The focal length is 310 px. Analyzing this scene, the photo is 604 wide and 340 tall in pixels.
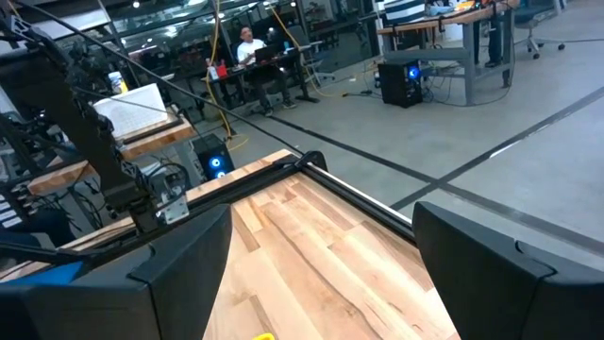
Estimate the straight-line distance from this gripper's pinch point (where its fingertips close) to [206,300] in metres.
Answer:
0.048

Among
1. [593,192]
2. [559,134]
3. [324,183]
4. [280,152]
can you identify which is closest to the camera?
[324,183]

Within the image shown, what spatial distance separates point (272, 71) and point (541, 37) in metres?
3.601

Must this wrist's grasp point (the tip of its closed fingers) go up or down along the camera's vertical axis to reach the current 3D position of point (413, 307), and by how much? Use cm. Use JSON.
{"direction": "down", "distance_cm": 14.8}

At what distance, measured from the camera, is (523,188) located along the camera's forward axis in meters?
1.807

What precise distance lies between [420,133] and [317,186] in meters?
2.396

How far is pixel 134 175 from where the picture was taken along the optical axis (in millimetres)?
604

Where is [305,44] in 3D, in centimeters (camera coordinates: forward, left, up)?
(460.2, -7.9, 188.4)

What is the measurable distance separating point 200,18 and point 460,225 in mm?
5224

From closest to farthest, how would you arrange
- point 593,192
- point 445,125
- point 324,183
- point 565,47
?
point 324,183, point 593,192, point 445,125, point 565,47

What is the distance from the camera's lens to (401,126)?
3081 millimetres

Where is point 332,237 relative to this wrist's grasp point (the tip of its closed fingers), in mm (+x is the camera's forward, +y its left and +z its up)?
(420, -45, -96)

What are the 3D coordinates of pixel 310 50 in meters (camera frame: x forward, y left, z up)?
(4.775, -0.156, 1.866)

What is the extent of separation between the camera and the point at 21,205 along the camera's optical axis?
4.920 feet

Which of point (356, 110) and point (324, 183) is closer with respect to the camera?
point (324, 183)

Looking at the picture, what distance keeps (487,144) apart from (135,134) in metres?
2.440

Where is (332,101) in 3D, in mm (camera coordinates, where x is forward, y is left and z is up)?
(4550, -482, 1021)

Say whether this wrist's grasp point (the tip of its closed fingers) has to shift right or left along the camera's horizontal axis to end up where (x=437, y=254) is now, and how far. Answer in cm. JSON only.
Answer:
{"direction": "right", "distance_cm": 3.1}

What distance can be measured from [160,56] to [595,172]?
4.922m

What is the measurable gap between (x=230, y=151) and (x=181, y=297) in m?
3.650

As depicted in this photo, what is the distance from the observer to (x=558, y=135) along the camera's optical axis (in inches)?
86.16

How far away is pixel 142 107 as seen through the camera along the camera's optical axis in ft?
5.925

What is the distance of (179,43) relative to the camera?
4520mm

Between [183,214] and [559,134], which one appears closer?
[183,214]

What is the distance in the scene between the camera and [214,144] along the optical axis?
2.479 meters

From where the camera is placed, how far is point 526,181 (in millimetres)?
1852

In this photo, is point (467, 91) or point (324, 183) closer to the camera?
point (324, 183)
